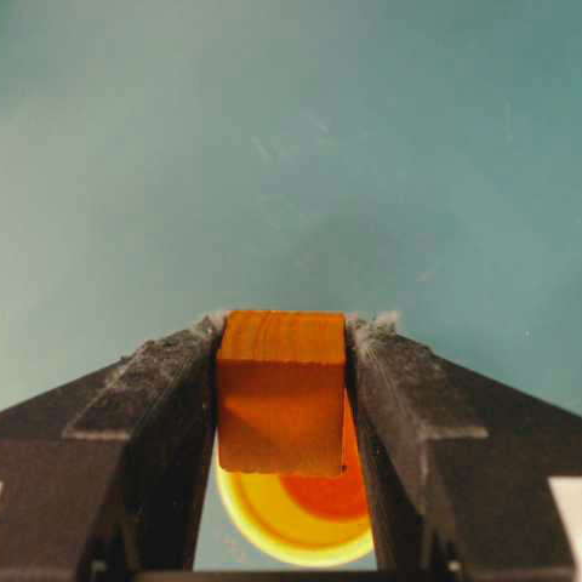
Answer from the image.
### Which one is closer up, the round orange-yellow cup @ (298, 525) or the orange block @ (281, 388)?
The orange block, it seems.

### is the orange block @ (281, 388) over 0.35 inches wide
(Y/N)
Y.

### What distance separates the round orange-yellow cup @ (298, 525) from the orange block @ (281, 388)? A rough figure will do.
~4 inches

